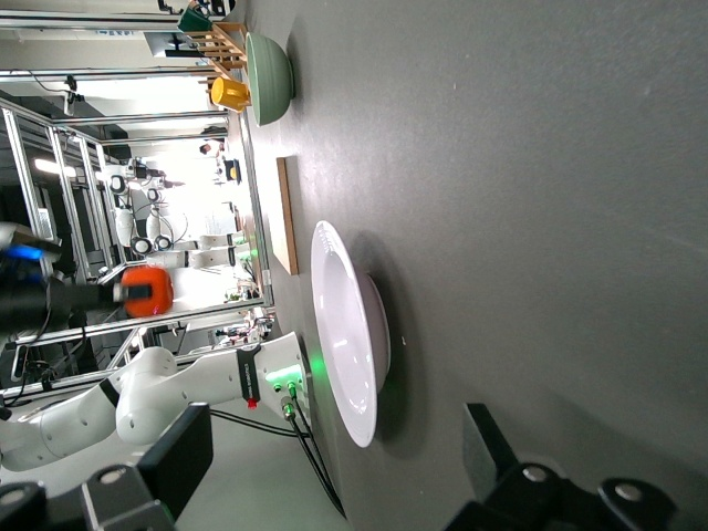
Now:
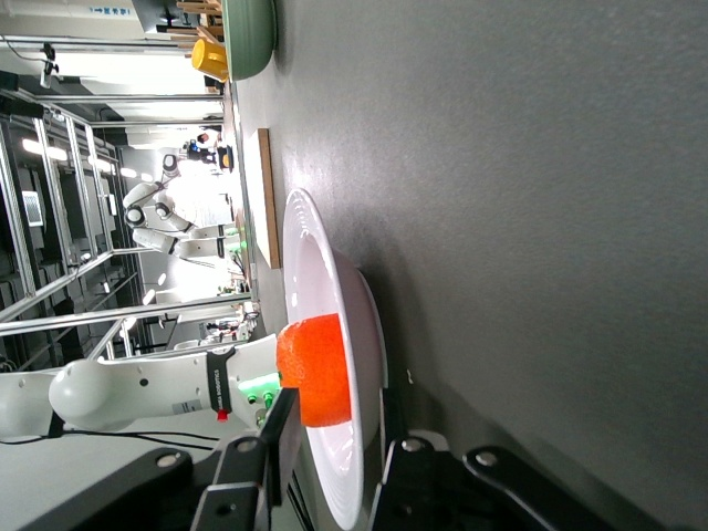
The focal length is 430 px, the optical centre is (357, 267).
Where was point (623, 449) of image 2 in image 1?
[489, 349]
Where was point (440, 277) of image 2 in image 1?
[417, 277]
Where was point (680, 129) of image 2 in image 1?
[492, 218]
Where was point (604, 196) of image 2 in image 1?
[475, 240]
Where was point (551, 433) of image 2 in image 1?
[467, 350]
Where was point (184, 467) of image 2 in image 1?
on the gripper
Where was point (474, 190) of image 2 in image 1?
[429, 230]
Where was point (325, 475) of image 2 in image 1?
[347, 416]
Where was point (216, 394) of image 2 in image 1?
[246, 384]
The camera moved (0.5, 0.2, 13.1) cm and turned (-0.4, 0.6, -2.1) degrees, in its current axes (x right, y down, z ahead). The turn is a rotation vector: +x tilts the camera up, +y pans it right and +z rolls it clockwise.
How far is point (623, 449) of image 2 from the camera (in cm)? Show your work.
Match in image 1: (489, 349)
Lens distortion: small
With the camera's turn undone = (489, 349) rotated by (0.4, -0.6, 2.1) degrees = (481, 350)
Shift in x = 481 - 623 = -142 px
Pixels from centre = 481 - 357 = 124 px
Depth = (focal length * move right - pixels from centre * move ahead) / shift = (430 * 0.5 - 124 * 13.1) / (-142) = (215 - 1624.4) / (-142) = -1409.4 / (-142) = 9.9 cm
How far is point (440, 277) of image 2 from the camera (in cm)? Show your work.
Match in image 1: (417, 277)
Lens distortion: small
With the camera's turn undone = (417, 277) rotated by (0.4, -0.6, 2.1) degrees = (412, 276)
Shift in x = 412 - 440 = -28 px
Pixels from centre = 412 - 357 = 55 px
Depth = (focal length * move right - pixels from centre * move ahead) / shift = (430 * 0.5 - 55 * 13.1) / (-28) = (215 - 720.5) / (-28) = -505.5 / (-28) = 18.1 cm
